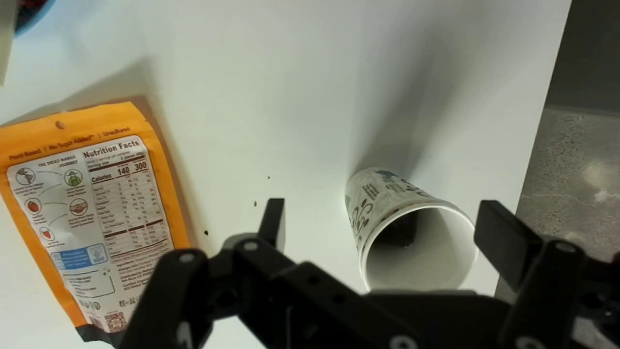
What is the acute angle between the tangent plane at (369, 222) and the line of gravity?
8 deg

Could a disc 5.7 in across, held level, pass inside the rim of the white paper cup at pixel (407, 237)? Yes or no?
no

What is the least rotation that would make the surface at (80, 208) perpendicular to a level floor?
64 deg

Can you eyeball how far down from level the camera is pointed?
69 deg

